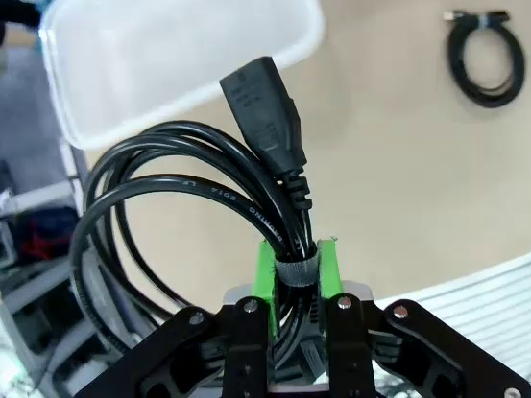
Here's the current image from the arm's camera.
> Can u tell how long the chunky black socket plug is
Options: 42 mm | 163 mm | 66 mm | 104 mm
42 mm
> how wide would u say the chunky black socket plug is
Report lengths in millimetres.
21 mm
